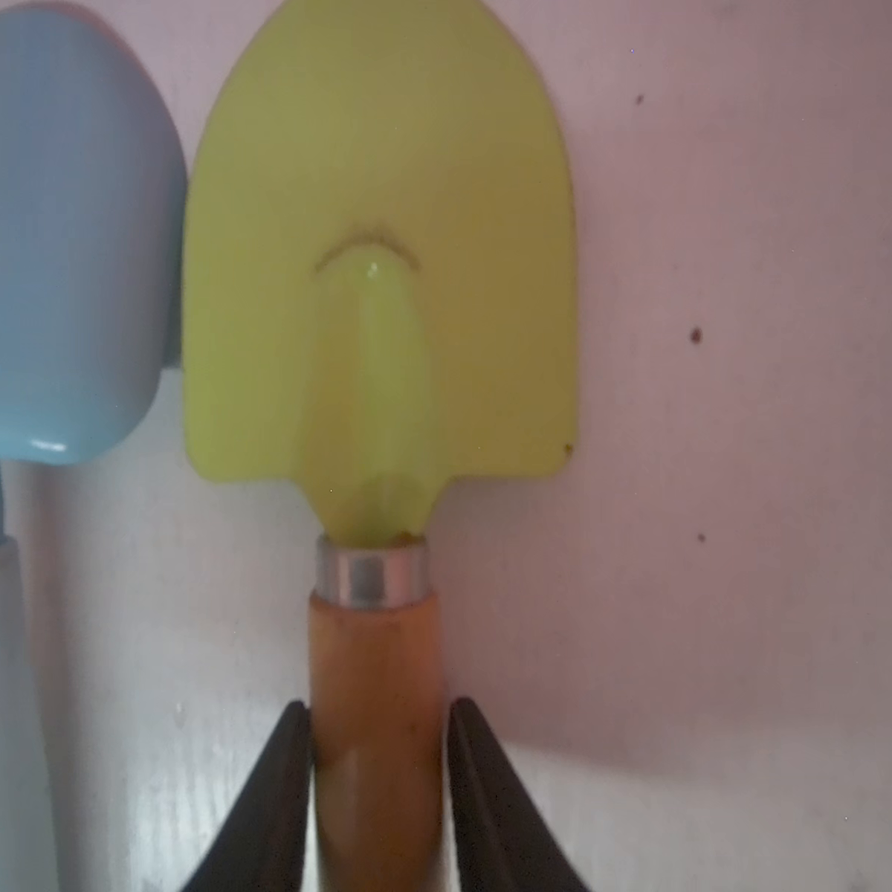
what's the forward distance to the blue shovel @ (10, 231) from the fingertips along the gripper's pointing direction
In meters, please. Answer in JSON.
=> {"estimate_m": 0.030}
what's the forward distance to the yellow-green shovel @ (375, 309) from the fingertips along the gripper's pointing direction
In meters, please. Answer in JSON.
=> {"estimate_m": 0.016}
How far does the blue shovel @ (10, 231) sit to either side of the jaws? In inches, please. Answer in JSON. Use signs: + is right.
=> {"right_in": -2.6}
